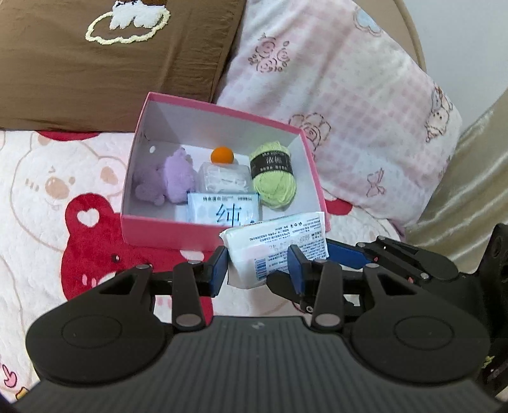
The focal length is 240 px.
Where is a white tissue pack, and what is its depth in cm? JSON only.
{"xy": [258, 247], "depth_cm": 14.8}
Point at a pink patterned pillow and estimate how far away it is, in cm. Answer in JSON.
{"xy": [316, 66], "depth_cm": 36.8}
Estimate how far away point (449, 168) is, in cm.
69.2
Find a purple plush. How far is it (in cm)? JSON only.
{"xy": [170, 179], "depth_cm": 33.9}
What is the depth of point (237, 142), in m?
0.438
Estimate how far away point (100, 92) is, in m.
0.301
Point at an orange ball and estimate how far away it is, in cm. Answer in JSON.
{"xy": [221, 155], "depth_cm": 40.5}
